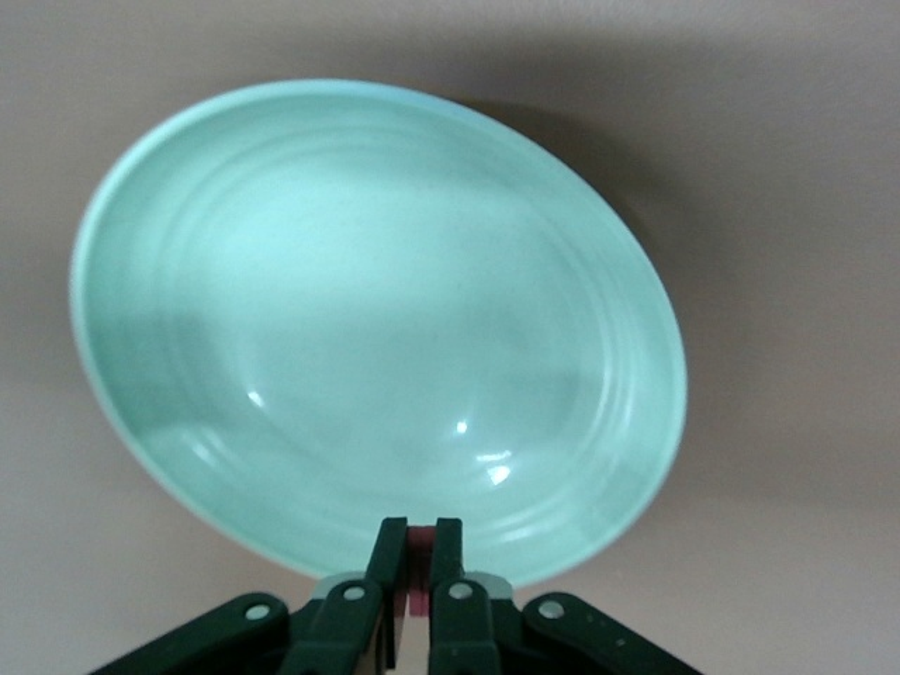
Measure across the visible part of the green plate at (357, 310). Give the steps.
Real size ~ 18.7 cm
Edge pixels: (74, 315), (681, 344)
Size in pixels = sqrt((681 - 74)**2 + (344 - 315)**2) = 608 px
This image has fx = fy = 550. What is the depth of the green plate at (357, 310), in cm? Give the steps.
Depth = focal length * real size / size in pixels = 550 * 18.7 / 608 = 16.9 cm
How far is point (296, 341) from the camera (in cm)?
19.7
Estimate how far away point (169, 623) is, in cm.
32.6
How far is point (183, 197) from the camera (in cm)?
16.5
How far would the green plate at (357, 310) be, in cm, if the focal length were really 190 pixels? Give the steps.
Depth = focal length * real size / size in pixels = 190 * 18.7 / 608 = 5.8 cm
